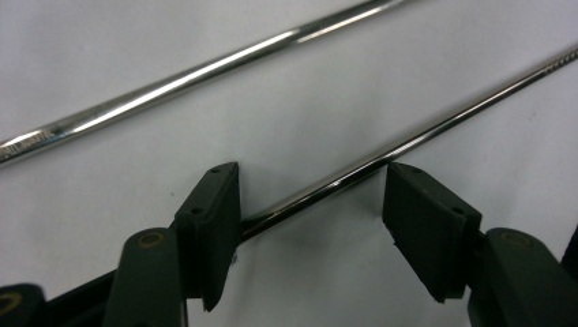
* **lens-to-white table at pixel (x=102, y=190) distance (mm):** 105
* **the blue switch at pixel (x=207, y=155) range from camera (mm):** no blue switch visible
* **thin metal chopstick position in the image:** (x=355, y=179)
